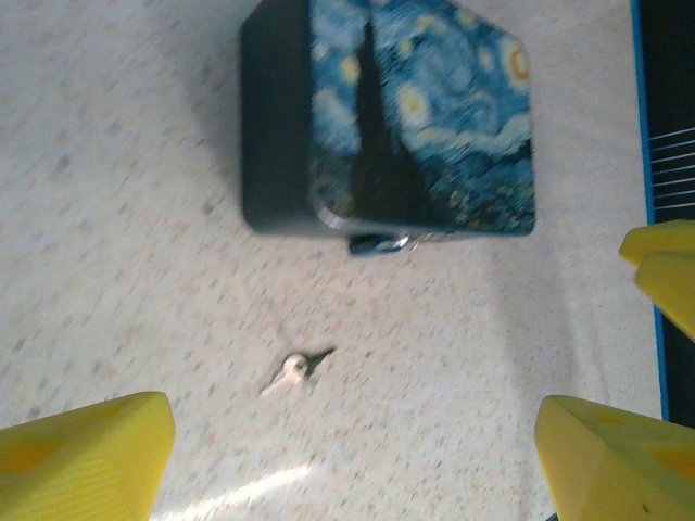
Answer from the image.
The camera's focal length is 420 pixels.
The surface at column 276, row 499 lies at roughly 231 mm from the camera.
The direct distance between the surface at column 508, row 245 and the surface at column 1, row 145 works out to 361 mm.
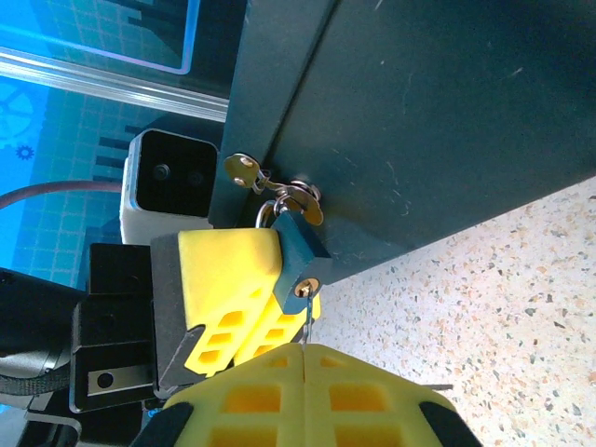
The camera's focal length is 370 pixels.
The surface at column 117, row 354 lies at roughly 147 mm from the camera.
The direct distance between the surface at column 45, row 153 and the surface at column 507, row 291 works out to 850 mm.
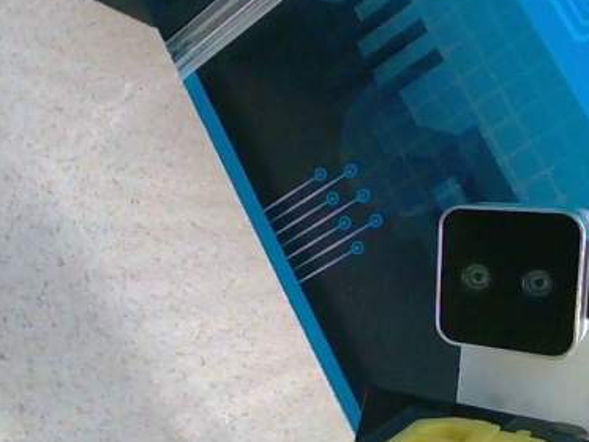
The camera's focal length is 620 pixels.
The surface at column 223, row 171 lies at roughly 810 mm from the camera.
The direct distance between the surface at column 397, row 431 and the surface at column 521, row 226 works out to 66 mm.
